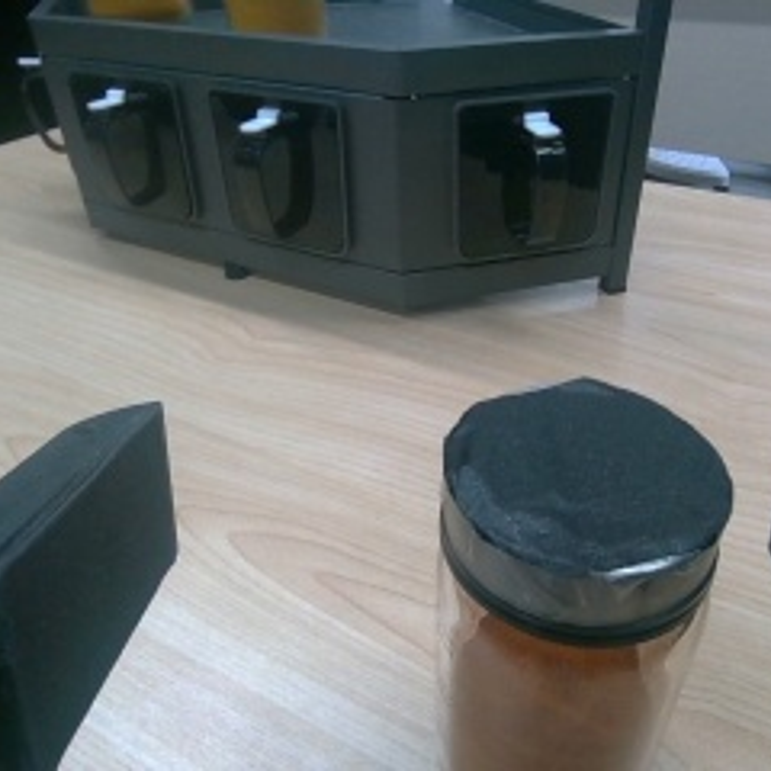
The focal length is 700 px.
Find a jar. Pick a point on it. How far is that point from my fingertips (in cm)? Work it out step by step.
Where the fingertips would meet: at (468, 427), depth ~ 11.2 cm
Jar: at (586, 483), depth ~ 12.5 cm
Forward = object depth - fingertip depth = 12.5 - 11.2 = 1.3 cm
Right of the fingertips ~ 2.2 cm
Down from the fingertips ~ 1.1 cm
Straight-line distance = sqrt(forward**2 + right**2 + down**2) = sqrt(1.3**2 + 2.2**2 + 1.1**2) = 2.8 cm
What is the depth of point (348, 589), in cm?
22.9
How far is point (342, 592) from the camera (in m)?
0.229
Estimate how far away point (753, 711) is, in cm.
19.6
